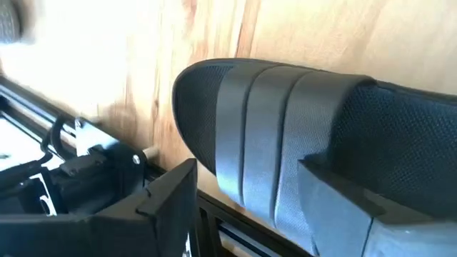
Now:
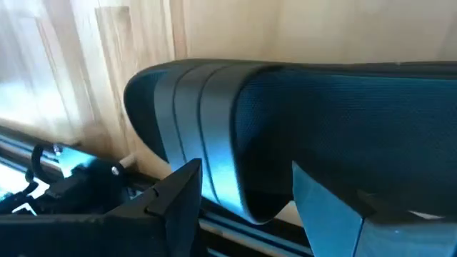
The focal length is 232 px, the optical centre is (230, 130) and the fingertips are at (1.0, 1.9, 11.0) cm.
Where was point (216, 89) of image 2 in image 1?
[313, 90]
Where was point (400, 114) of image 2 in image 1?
out of view
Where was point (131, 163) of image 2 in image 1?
[153, 155]
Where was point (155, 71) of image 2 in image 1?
[218, 64]
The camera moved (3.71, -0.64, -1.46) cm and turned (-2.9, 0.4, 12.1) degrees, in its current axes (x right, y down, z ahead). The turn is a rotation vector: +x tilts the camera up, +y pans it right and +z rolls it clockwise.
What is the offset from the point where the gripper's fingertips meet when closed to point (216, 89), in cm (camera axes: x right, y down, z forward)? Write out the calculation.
Same point in image 1: (313, 90)
Lens distortion: small
With the camera's turn undone = (313, 90) rotated by (2.9, -0.4, -12.1) degrees = (301, 61)
Parallax in x = 301 - 216 = 85 px
Pixels from centre = 301 - 230 = 71 px
Depth = (focal length * move right - pixels from centre * move ahead) / parallax = (232 * 3.71 - 71 * (-1.46)) / 85 = (860.72 - (-103.66)) / 85 = 964.38 / 85 = 11.3 cm
Right of the camera = (x - centre x) * depth / focal length = (216 - 230) * 11.3 / 232 = -0.7 cm
Down from the camera = (y - centre y) * depth / focal length = (89 - 130) * 11.3 / 232 = -2.0 cm
Offset = (right, down, depth) - fingertips = (-0.7, -2.0, 11.3) - (1.0, 1.9, 11.0) = (-1.7, -3.9, 0.3) cm
Between the fingers? no
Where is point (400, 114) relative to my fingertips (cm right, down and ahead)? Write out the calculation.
Same point in image 1: out of view, so can't triangulate
Depth by eye: about 12.0 cm
Right of the camera = (x - centre x) * depth / focal length = (400 - 230) * 12.0 / 232 = 8.8 cm
Down from the camera = (y - centre y) * depth / focal length = (114 - 130) * 12.0 / 232 = -0.8 cm
Offset = (right, down, depth) - fingertips = (8.8, -0.8, 12.0) - (1.0, 1.9, 11.0) = (7.8, -2.7, 1.0) cm
Between the fingers? no
